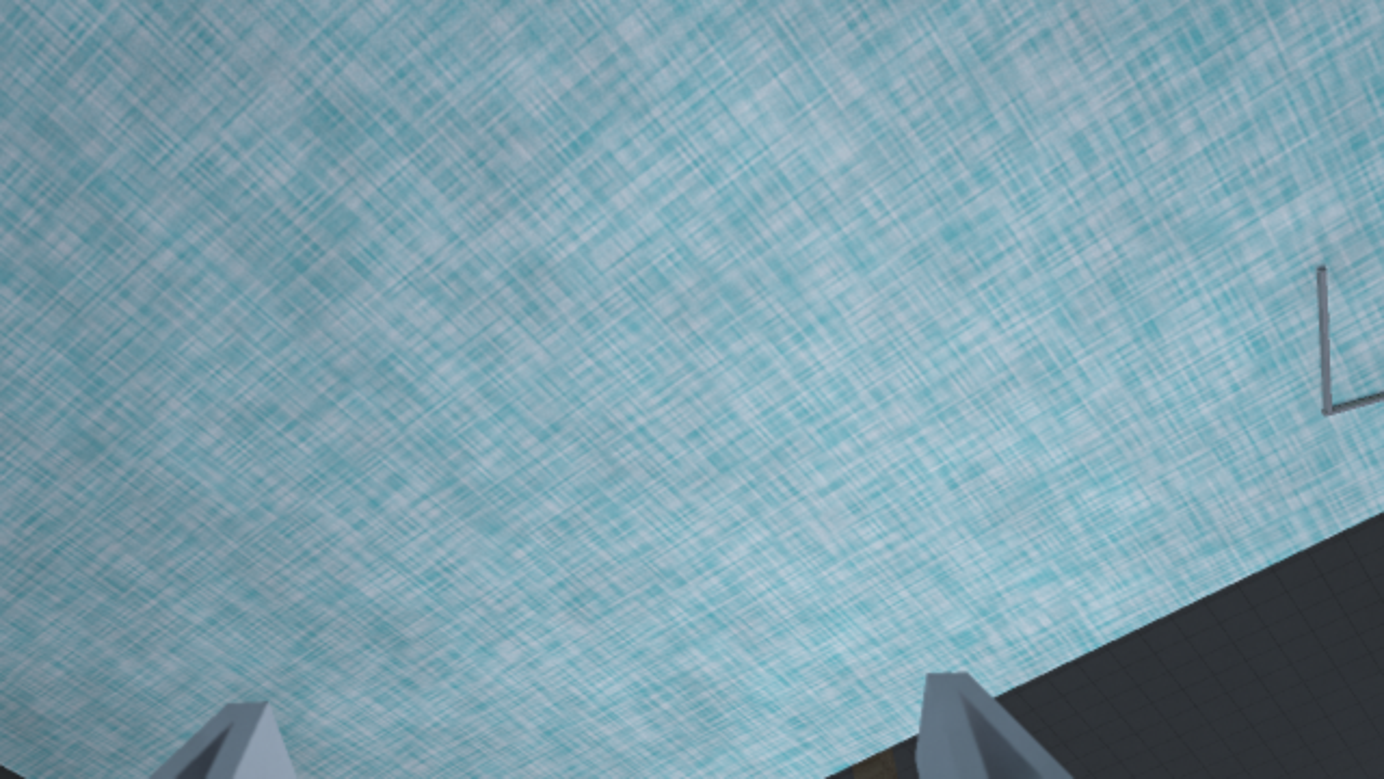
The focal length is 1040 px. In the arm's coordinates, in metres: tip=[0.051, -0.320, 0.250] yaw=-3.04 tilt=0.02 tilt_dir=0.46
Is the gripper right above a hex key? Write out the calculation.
Hex key: at (1326, 355)
Going straight down, the gripper lands at: (658, 4)
Error right in the picture: about 0.277 m
Error up in the picture: about -0.151 m
Picture right, in the arm's axes = (cos(yaw), sin(yaw)) = (cos(-3.04), sin(-3.04)) = (-0.995, -0.101)
Picture up, in the arm's axes = (-sin(yaw), cos(yaw)) = (0.101, -0.995)
Move = error right * picture right + error up * picture up = 0.277 * (-0.995, -0.101) + (-0.151) * (0.101, -0.995) = (-0.291, 0.122) m
Target = tip + move = (0.051, -0.320) + (-0.291, 0.122) = (-0.240, -0.198) m
Length of the move = sqrt((-0.291)^2 + 0.122^2) = 0.316 m
Lined up (within 0.02 m)? 0.316 >= 0.02, so no
